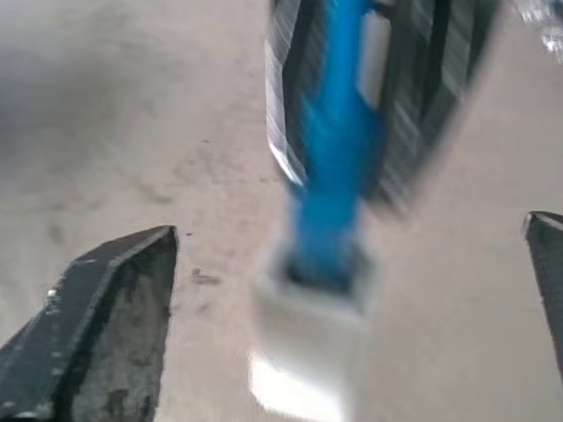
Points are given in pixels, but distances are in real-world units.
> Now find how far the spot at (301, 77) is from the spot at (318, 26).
1.2 cm
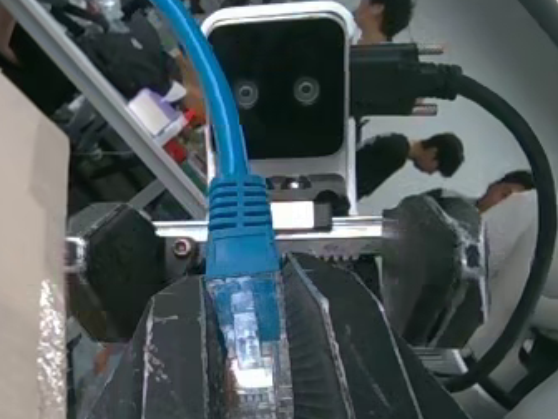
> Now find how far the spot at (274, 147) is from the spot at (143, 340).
13.7 cm
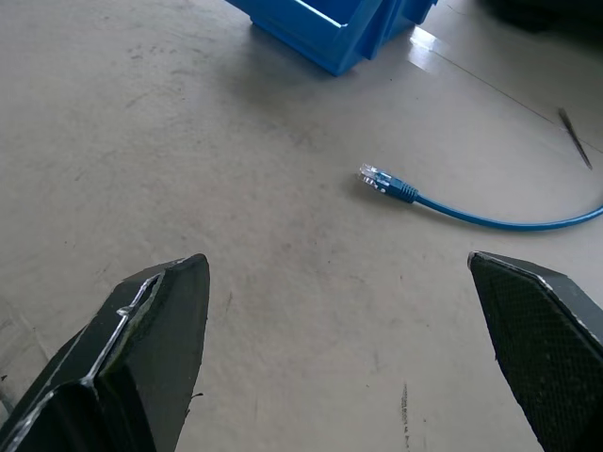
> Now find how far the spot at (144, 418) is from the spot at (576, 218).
25.6 cm
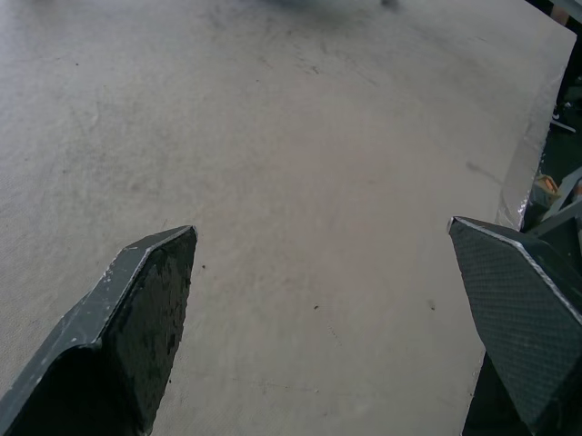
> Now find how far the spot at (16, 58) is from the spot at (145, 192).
9.4 cm
